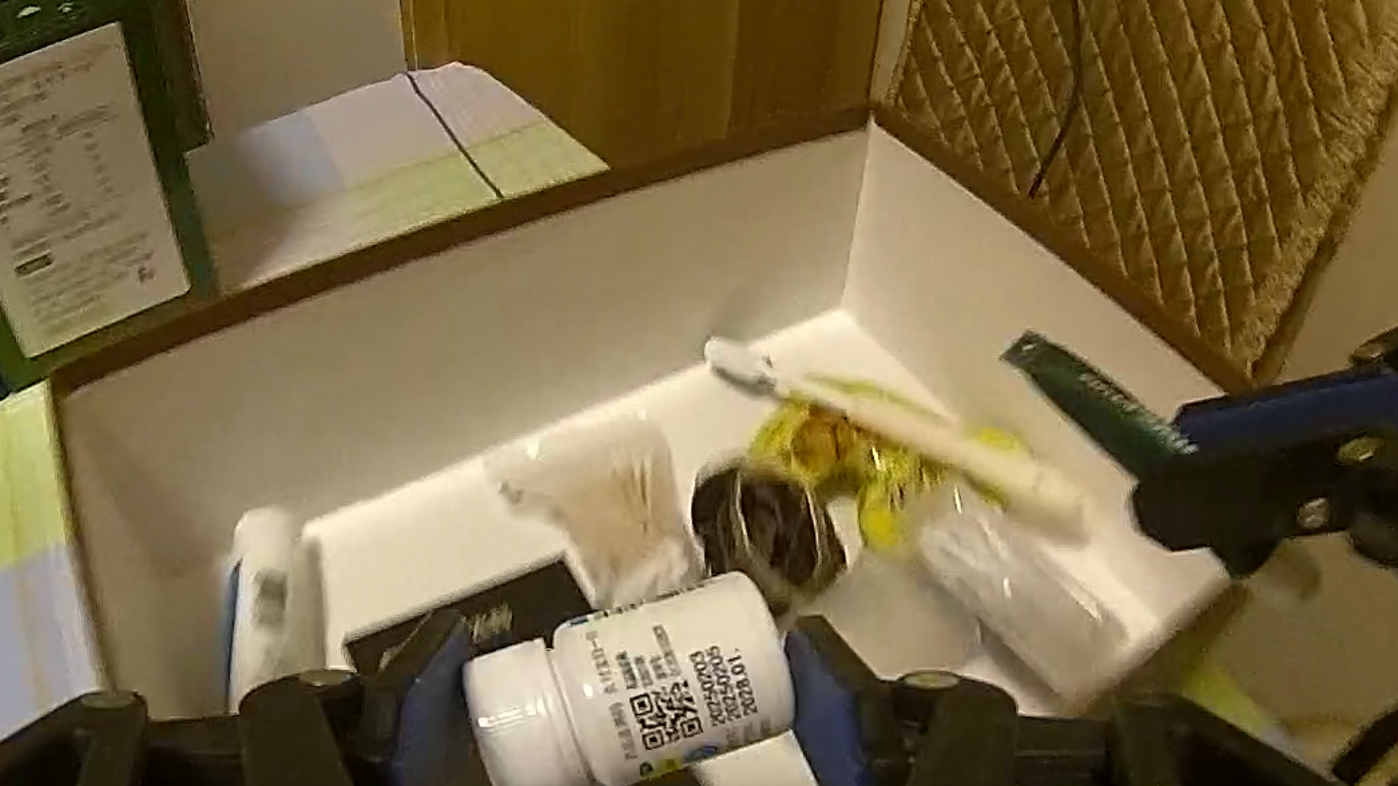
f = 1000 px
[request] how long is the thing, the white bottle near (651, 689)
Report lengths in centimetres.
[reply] 5 cm
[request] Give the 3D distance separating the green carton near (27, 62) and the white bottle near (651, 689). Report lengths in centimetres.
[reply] 37 cm
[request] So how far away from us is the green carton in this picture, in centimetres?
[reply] 34 cm
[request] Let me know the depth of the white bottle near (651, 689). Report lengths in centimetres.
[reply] 14 cm
